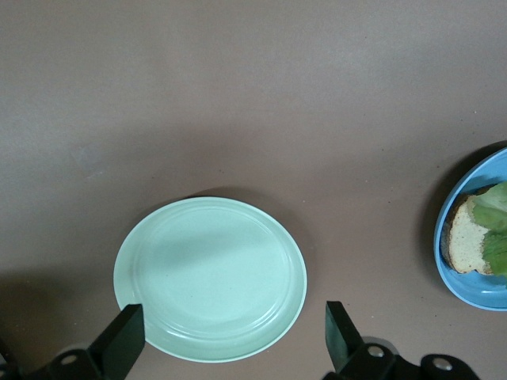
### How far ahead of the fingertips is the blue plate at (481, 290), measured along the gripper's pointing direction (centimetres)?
18.6 centimetres

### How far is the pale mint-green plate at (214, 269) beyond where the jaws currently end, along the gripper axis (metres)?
0.169 metres

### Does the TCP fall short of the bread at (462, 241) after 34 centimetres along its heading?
No

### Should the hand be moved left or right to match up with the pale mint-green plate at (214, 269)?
Left

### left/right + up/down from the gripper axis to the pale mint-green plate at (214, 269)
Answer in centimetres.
3.6 centimetres to the left, 3.6 centimetres down

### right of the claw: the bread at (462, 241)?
Yes

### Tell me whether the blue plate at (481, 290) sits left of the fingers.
No

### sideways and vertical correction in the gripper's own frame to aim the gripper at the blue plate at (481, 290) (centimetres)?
27.3 centimetres to the right, 6.8 centimetres down

